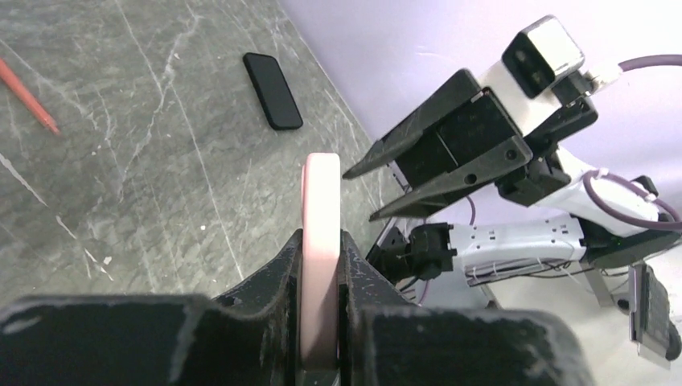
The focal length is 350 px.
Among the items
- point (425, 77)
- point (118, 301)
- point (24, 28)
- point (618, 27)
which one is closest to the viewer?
point (118, 301)

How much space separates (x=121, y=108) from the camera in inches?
16.65

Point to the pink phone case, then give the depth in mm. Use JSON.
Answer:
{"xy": [320, 241], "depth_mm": 106}

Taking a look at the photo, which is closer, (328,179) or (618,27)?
(328,179)

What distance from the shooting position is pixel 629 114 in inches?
25.67

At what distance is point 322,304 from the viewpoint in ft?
0.336

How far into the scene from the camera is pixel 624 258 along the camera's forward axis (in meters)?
0.491

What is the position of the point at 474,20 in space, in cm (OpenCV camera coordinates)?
(26.1, -34.0, 67.1)

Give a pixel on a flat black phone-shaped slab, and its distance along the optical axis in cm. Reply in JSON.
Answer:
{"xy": [273, 90], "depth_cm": 62.8}

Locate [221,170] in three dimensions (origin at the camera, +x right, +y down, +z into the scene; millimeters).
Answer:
(-169, -35, 495)

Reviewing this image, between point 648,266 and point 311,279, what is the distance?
83.3 centimetres

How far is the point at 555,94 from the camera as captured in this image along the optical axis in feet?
0.814

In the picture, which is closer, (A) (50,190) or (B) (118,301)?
(B) (118,301)

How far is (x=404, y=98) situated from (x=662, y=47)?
0.456m

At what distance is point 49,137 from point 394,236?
570 millimetres

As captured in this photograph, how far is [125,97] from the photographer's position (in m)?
0.433

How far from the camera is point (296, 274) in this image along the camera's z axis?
3.81 inches

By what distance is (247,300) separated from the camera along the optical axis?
0.248ft

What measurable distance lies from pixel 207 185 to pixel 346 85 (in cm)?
48.8
